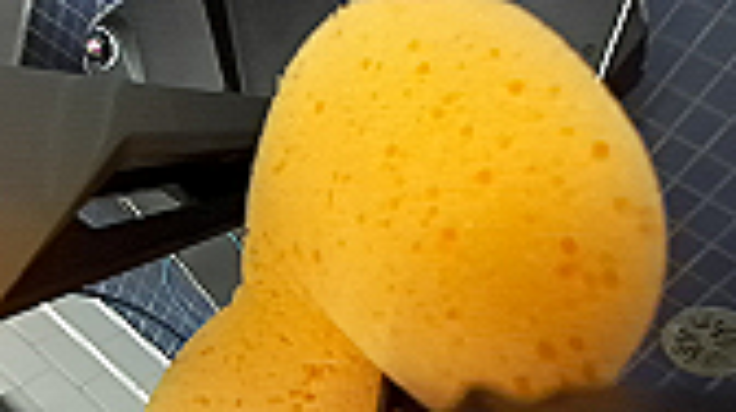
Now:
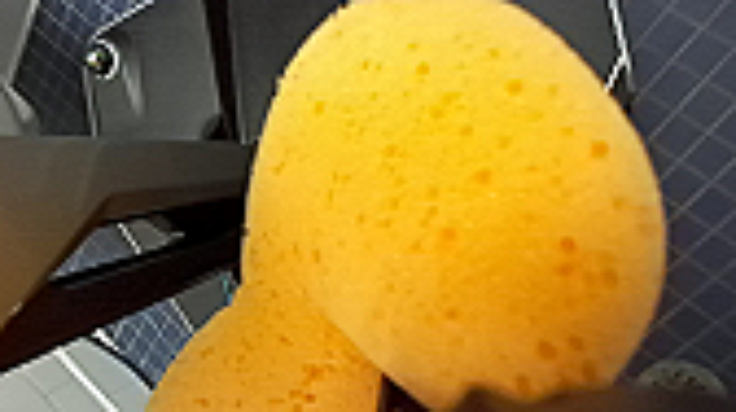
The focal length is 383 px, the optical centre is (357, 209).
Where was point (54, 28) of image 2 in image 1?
[51, 28]
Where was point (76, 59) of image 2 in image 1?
[74, 55]
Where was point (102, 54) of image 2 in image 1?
[102, 41]
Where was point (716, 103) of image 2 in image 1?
out of view
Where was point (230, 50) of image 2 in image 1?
[227, 24]
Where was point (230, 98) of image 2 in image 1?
[232, 73]
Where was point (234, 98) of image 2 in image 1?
[236, 73]
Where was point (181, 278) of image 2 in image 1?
[204, 225]
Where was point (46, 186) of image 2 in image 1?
[64, 120]
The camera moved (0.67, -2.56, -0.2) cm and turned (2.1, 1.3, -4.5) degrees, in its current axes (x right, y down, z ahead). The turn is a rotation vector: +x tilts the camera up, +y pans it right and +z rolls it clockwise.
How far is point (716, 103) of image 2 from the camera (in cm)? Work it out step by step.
Same point in image 1: out of view, so can't triangulate
Depth ~ 54.5 cm
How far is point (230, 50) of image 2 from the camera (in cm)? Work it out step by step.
Same point in image 1: (227, 24)
Lens distortion: small
With the camera's turn undone = (227, 24) rotated by (-2.1, -1.3, 4.5) degrees = (234, 30)
Shift in y = 30 - 50 = -20 px
Pixels from centre = 30 - 209 = -179 px
Depth = (focal length * move down - pixels from centre * move ahead) / shift = (383 * (-2.56) - (-179) * (-0.2)) / (-20) = (-980.48 - 35.8) / (-20) = -1016.28 / (-20) = 50.8 cm
